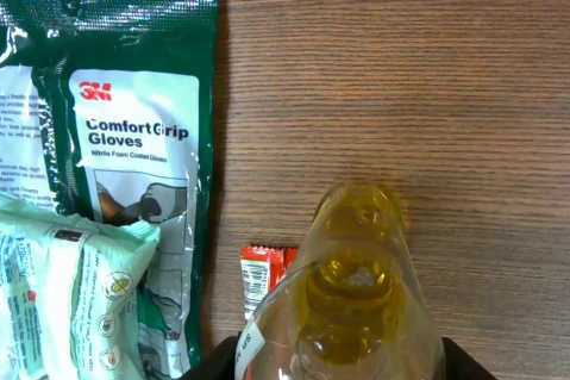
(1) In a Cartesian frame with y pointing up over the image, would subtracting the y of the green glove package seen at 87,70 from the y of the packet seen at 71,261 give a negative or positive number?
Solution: negative
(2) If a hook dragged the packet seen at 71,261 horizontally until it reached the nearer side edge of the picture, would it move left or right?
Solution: left
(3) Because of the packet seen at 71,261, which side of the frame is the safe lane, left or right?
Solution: right
